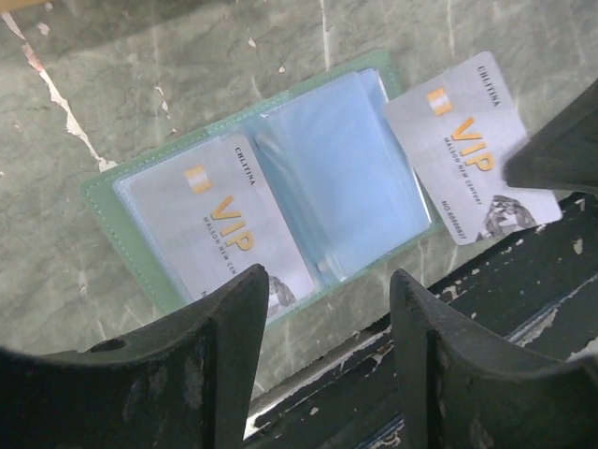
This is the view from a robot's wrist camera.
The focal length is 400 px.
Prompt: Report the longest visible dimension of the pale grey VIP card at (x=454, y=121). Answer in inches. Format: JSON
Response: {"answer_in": 3.3}

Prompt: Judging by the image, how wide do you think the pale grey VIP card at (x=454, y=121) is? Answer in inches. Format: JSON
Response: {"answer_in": 2.1}

